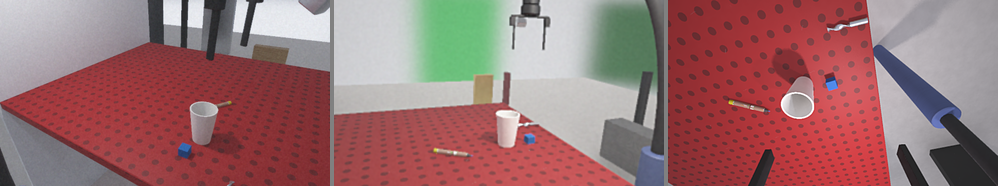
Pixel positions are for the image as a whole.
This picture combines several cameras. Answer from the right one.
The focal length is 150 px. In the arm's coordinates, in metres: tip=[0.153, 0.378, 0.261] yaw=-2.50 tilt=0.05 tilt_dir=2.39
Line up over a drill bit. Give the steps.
Drill bit: pixel (849, 24)
Where the gripper would land: (830, 49)
Offset right in the picture ≈ 0.045 m
Offset up in the picture ≈ 0.056 m
Picture right, in the arm's axes = (cos(yaw), sin(yaw)) = (cos(-2.50), sin(-2.50)) = (-0.801, -0.598)
Picture up, in the arm's axes = (-sin(yaw), cos(yaw)) = (0.598, -0.801)
Move = offset right * picture right + offset up * picture up = 0.045 * (-0.801, -0.598) + 0.056 * (0.598, -0.801) = (-0.003, -0.072) m
Goal = tip + move = (0.153, 0.378) + (-0.003, -0.072) = (0.150, 0.306) m
Length of the move = sqrt((-0.003)^2 + (-0.072)^2) = 0.072 m
Lined up before the move (within 0.02 m)? 0.072 >= 0.02, so no
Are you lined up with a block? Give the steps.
Block: pixel (831, 83)
Where the gripper would land: (830, 49)
Offset right in the picture ≈ 0.000 m
Offset up in the picture ≈ -0.081 m
Picture right, in the arm's axes = (cos(yaw), sin(yaw)) = (cos(-2.50), sin(-2.50)) = (-0.801, -0.598)
Picture up, in the arm's axes = (-sin(yaw), cos(yaw)) = (0.598, -0.801)
Move = offset right * picture right + offset up * picture up = 0.000 * (-0.801, -0.598) + (-0.081) * (0.598, -0.801) = (-0.048, 0.065) m
Goal = tip + move = (0.153, 0.378) + (-0.048, 0.065) = (0.105, 0.443) m
Length of the move = sqrt((-0.048)^2 + 0.065^2) = 0.081 m
Lined up (within 0.02 m)? 0.081 >= 0.02, so no
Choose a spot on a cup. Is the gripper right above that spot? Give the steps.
Cup: pixel (799, 101)
Where the gripper would land: (830, 49)
Offset right in the picture ≈ -0.088 m
Offset up in the picture ≈ -0.118 m
Picture right, in the arm's axes = (cos(yaw), sin(yaw)) = (cos(-2.50), sin(-2.50)) = (-0.801, -0.598)
Picture up, in the arm's axes = (-sin(yaw), cos(yaw)) = (0.598, -0.801)
Move = offset right * picture right + offset up * picture up = -0.088 * (-0.801, -0.598) + (-0.118) * (0.598, -0.801) = (0.000, 0.147) m
Goal = tip + move = (0.153, 0.378) + (0.000, 0.147) = (0.153, 0.525) m
Length of the move = sqrt(0.000^2 + 0.147^2) = 0.147 m
Lined up (within 0.02 m)? 0.147 >= 0.02, so no
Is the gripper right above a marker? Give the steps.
Marker: pixel (748, 106)
Where the gripper would land: (830, 49)
Offset right in the picture ≈ -0.248 m
Offset up in the picture ≈ -0.149 m
Picture right, in the arm's axes = (cos(yaw), sin(yaw)) = (cos(-2.50), sin(-2.50)) = (-0.801, -0.598)
Picture up, in the arm's axes = (-sin(yaw), cos(yaw)) = (0.598, -0.801)
Move = offset right * picture right + offset up * picture up = -0.248 * (-0.801, -0.598) + (-0.149) * (0.598, -0.801) = (0.110, 0.268) m
Goal = tip + move = (0.153, 0.378) + (0.110, 0.268) = (0.263, 0.646) m
Length of the move = sqrt(0.110^2 + 0.268^2) = 0.290 m
Lined up (within 0.02 m)? 0.290 >= 0.02, so no
